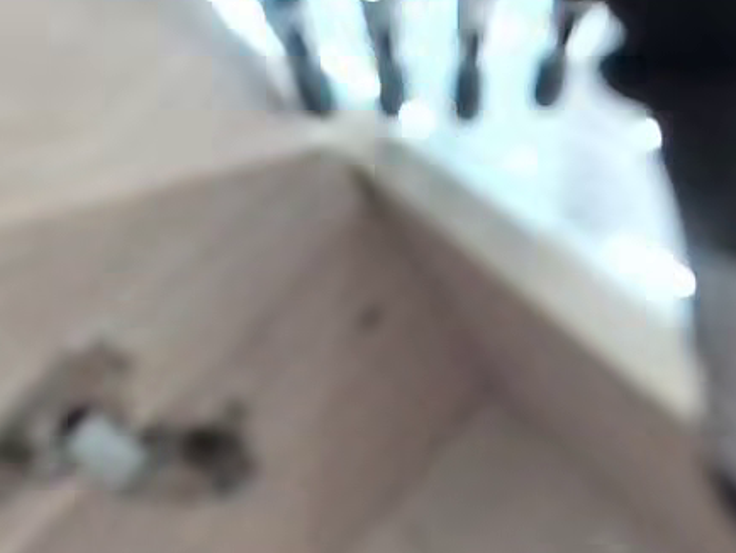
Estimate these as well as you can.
Q: From this vantage point, how far off is point <509, 531>, in mm? Tell me briefly.
A: Roughly 363 millimetres from the viewpoint.
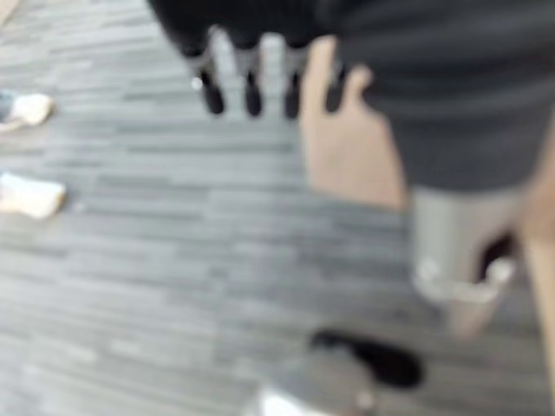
Q: From this vantage point, how far off is point <264, 122>, in mm? Tell me briefly.
A: Roughly 733 millimetres from the viewpoint.
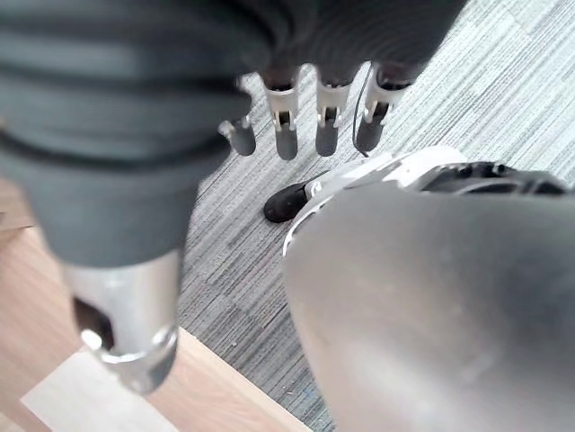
Q: From this vantage point, how far off is point <493, 362>, in mm? Tell me briefly.
A: Roughly 66 millimetres from the viewpoint.
